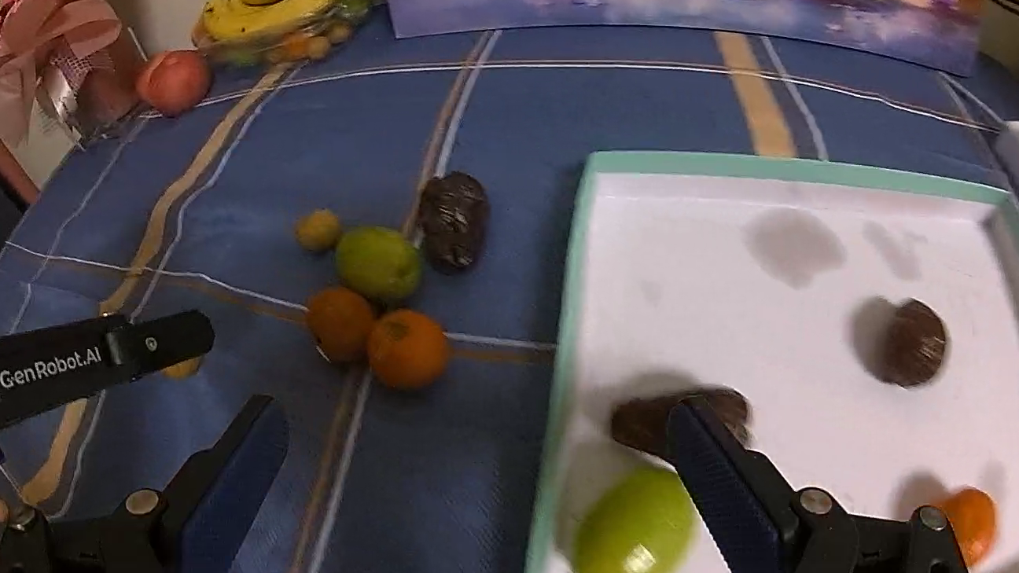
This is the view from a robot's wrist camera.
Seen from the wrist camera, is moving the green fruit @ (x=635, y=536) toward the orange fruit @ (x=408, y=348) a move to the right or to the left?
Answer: left
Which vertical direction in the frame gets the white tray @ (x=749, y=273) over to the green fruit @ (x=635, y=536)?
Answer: down
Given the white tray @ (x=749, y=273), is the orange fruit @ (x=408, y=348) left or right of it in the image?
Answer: left
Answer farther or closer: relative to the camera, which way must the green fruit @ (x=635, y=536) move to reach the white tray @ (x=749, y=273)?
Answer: farther
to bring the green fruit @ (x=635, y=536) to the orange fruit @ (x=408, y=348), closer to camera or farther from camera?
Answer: farther
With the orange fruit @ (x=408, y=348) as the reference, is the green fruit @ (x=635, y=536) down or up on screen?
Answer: down
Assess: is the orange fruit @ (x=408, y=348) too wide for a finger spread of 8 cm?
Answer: no
